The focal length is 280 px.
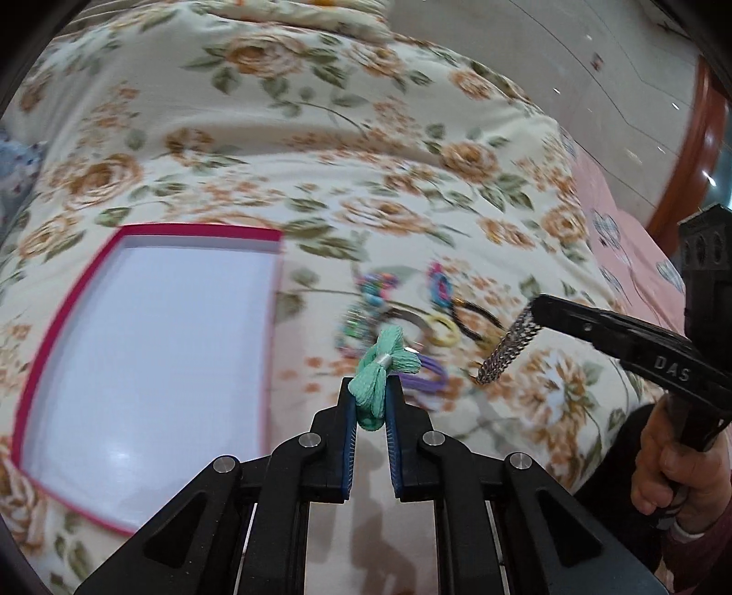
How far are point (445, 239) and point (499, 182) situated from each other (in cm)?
43.7

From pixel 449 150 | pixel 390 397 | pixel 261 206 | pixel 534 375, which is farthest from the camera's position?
pixel 449 150

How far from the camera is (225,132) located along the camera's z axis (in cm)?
40.7

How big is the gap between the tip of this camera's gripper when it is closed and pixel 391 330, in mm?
29

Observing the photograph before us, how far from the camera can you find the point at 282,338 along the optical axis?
0.22 m

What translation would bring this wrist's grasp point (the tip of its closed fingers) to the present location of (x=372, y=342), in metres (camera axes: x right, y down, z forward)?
(0.002, -0.011, 0.111)

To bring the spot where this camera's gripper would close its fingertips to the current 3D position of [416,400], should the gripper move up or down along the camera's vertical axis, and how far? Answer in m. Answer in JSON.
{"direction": "down", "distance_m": 0.031}

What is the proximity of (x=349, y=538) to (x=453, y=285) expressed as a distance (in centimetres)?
29.4

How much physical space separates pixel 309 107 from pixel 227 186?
0.25 m

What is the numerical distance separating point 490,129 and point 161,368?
0.90 meters

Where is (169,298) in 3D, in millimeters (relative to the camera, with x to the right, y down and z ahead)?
(-184, -14, 211)

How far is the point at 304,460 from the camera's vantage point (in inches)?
2.82

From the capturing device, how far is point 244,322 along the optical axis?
8.61 inches

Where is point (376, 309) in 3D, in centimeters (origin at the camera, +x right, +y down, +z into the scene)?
(0.6, -0.4, 27.5)

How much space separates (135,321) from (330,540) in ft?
0.74

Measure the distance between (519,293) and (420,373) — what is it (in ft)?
0.76

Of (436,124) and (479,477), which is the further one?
(436,124)

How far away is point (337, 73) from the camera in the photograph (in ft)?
1.45

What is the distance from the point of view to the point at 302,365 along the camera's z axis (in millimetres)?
211

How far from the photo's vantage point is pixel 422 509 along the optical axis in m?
0.14

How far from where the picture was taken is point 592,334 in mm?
126

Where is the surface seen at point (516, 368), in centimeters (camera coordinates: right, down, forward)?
(14.4, 5.4, 25.0)

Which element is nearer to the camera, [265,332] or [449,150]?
[265,332]

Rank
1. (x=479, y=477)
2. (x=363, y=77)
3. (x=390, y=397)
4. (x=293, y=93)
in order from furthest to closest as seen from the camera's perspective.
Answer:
(x=363, y=77), (x=293, y=93), (x=390, y=397), (x=479, y=477)

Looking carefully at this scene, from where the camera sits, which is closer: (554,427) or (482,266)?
(554,427)

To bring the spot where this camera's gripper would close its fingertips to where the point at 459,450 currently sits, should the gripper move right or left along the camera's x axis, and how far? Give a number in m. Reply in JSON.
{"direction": "right", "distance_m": 0.026}

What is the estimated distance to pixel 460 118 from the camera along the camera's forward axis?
60.2 centimetres
